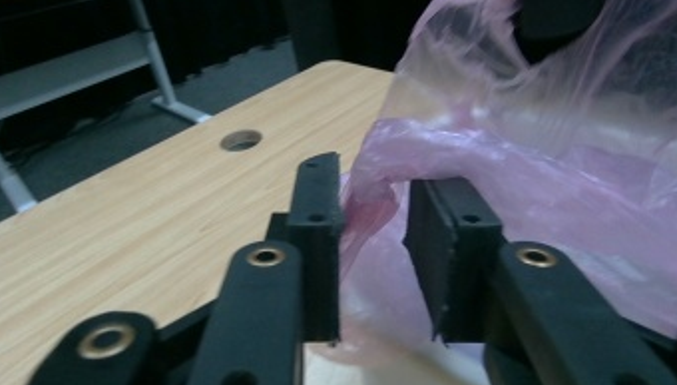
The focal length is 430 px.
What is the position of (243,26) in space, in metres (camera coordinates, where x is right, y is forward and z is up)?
(-0.557, 2.531, 0.975)

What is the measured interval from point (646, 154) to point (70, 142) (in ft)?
7.485

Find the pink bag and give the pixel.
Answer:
(576, 174)

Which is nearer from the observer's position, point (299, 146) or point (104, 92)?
point (299, 146)

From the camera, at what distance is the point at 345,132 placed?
0.503 metres

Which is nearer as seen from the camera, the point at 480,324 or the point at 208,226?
the point at 480,324

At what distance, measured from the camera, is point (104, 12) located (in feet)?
6.183

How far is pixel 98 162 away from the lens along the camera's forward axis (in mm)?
1815

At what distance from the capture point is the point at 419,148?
98 mm

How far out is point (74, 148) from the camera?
1.929 meters

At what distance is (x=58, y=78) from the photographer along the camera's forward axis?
1.776 meters

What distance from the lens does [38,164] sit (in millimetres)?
1847

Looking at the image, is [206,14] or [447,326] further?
[206,14]

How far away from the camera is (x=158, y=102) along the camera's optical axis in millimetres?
2162

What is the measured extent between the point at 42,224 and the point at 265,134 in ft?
0.797

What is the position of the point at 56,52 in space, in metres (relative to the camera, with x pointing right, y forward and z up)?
(-1.194, 1.815, 0.591)

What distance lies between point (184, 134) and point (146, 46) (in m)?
1.689

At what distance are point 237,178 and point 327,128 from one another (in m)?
0.128
